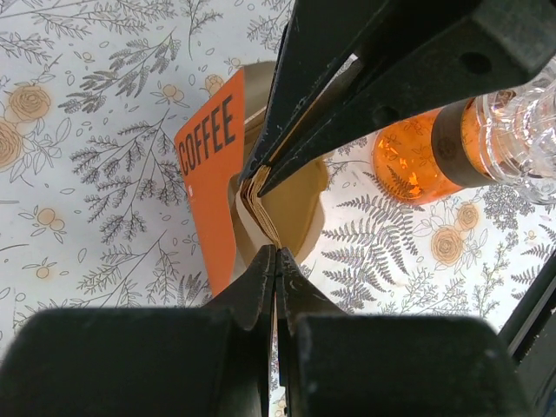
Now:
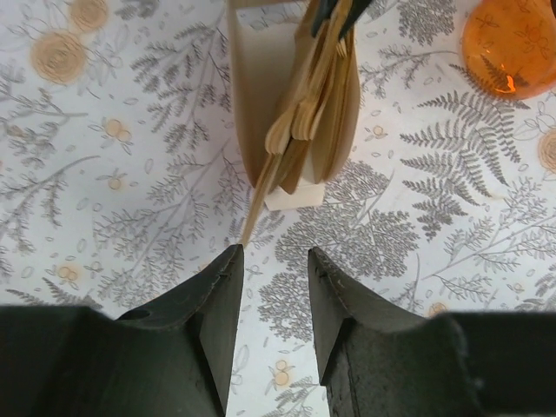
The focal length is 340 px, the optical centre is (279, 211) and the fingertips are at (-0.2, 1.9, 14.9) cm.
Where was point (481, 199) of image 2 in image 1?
[387, 286]
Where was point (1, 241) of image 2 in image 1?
out of view
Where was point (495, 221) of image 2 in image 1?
[398, 305]
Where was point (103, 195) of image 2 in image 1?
[29, 284]
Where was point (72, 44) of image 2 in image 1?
[8, 132]
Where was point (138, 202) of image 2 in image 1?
[68, 292]
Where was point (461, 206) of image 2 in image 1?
[371, 292]
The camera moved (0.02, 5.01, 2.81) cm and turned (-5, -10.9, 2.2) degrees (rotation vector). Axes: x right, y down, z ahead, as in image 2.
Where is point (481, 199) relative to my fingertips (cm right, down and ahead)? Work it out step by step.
Same point in image 1: (387, 286)
Lens distortion: small
With the camera's turn undone = (387, 286) rotated by (5, 10.9, -2.2) degrees = (464, 255)
Parallax in y = 255 − 199 = 56 px
Pixels from centre = 255 − 211 = 44 px
Depth = (focal length × move down − pixels from centre × move ahead) / parallax = (340 × 5.01 − 44 × 2.81) / 56 = (1703.4 − 123.64) / 56 = 1579.76 / 56 = 28.2 cm
Right of the camera ≈ 17.0 cm
Down from the camera ≈ -1.0 cm
Offset = (right, down, depth) − fingertips = (17.0, -1.0, 28.2) − (-0.2, 1.9, 14.9) = (17.2, -2.9, 13.3) cm
Between the fingers? no
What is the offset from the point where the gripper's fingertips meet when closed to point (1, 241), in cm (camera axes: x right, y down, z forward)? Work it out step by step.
Same point in image 1: out of view, so can't triangulate
Estimated depth ≈ 25.4 cm
Right of the camera ≈ -21.1 cm
Down from the camera ≈ 2.3 cm
Offset = (right, down, depth) − fingertips = (-21.1, 2.3, 25.4) − (-0.2, 1.9, 14.9) = (-20.9, 0.4, 10.5) cm
Between the fingers? no
